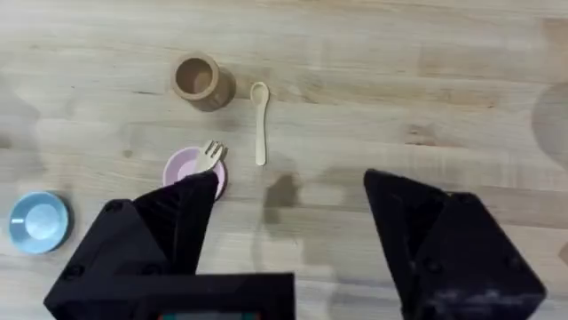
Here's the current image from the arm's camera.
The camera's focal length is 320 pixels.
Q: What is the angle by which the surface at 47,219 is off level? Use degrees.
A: 1 degree
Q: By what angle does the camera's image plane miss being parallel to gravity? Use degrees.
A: 83 degrees
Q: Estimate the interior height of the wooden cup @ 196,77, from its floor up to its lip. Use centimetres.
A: 4.7 centimeters
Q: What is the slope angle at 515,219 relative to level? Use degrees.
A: 0 degrees
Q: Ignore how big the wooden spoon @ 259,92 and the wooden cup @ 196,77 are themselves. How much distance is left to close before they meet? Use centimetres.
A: 2.2 centimeters
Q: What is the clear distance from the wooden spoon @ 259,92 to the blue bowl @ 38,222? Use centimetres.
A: 25.1 centimeters
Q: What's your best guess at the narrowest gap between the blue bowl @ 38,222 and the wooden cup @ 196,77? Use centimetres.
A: 21.1 centimeters
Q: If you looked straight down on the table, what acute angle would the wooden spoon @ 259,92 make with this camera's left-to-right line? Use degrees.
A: 90 degrees
